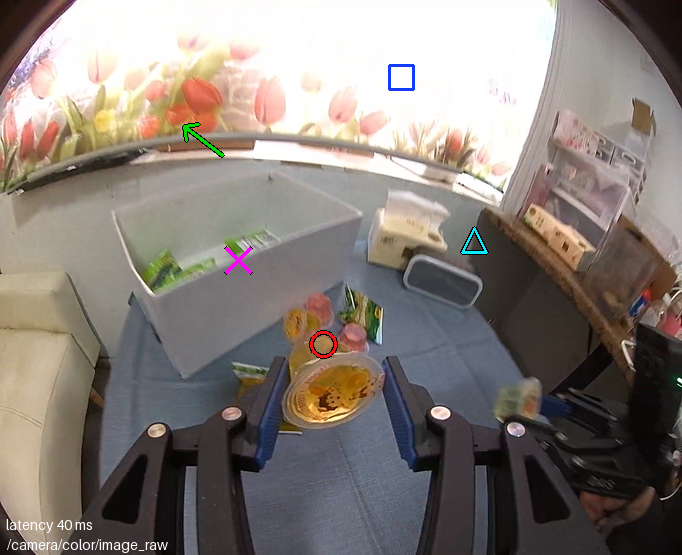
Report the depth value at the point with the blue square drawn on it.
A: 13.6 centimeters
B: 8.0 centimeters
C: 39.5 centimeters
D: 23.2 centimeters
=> C
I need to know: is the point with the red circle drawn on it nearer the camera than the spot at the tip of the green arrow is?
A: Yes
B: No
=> A
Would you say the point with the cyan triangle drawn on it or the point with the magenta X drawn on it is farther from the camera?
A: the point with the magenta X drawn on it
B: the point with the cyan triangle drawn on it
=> B
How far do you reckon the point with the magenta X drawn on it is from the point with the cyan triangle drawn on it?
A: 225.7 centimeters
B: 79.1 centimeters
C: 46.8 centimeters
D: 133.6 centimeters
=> B
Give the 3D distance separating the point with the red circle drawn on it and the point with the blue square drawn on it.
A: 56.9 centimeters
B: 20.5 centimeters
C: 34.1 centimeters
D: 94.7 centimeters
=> A
